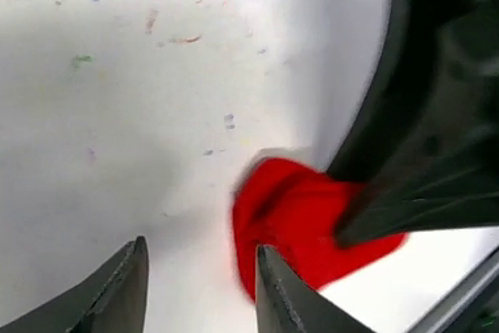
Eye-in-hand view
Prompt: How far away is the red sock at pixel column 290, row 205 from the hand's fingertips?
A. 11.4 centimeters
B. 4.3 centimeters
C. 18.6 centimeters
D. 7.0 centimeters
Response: D.

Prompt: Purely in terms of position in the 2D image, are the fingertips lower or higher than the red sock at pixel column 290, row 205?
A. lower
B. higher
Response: A.

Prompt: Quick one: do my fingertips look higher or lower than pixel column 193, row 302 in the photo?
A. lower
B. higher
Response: B.

